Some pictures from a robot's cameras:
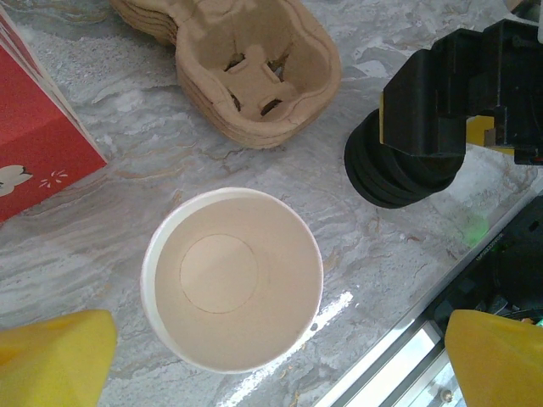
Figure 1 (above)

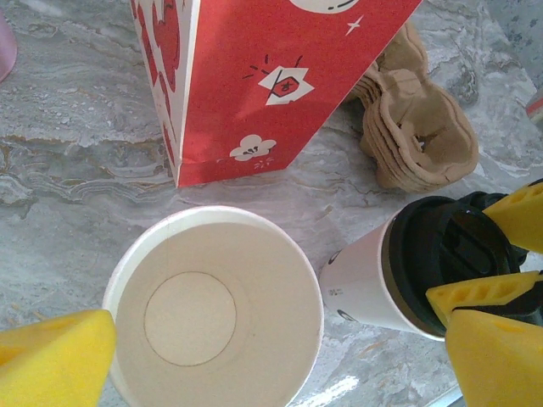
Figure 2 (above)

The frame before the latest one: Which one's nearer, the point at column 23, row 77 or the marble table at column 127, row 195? the point at column 23, row 77
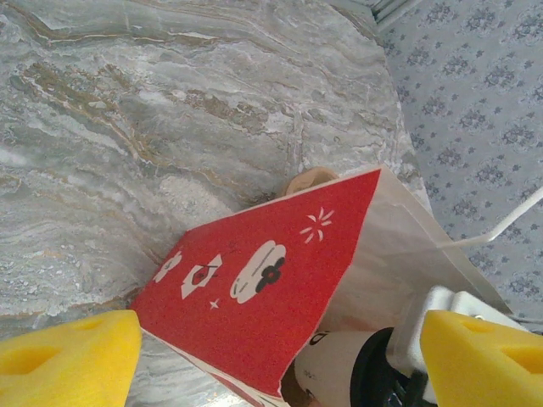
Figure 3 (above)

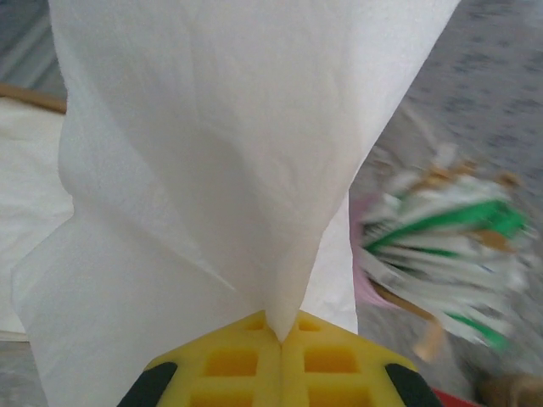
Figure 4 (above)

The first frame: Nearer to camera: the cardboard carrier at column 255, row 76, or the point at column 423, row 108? the point at column 423, row 108
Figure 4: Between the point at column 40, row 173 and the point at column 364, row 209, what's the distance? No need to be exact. around 294mm
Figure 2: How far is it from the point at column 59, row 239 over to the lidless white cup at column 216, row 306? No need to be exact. around 130mm
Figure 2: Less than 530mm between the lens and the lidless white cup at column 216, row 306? yep
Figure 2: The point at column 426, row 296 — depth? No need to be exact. around 180mm
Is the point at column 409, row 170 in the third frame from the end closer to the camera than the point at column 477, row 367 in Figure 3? nope
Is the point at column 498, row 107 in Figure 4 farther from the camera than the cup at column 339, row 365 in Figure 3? yep
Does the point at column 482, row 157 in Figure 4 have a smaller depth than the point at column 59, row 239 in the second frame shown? nope
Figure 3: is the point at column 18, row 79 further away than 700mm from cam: nope
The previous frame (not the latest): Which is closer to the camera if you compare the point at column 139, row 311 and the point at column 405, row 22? the point at column 139, row 311
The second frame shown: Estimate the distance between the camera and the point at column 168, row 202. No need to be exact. around 282mm
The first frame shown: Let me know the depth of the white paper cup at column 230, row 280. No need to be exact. around 265mm
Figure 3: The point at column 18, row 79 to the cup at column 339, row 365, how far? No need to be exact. around 379mm
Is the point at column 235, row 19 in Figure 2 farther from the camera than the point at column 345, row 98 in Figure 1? nope
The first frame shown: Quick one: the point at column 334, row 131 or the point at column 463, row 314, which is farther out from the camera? the point at column 334, row 131
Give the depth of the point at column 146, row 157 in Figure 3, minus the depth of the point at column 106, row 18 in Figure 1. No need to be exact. 80mm
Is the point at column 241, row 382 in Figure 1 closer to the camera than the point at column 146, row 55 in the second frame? yep
